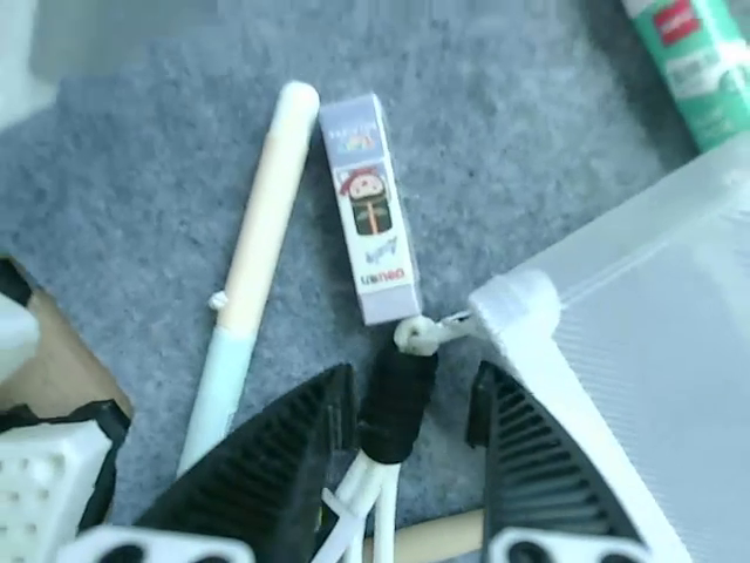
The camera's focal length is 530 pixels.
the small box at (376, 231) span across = 1.6 cm
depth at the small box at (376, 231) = 14.1 cm
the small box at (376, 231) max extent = 6.0 cm
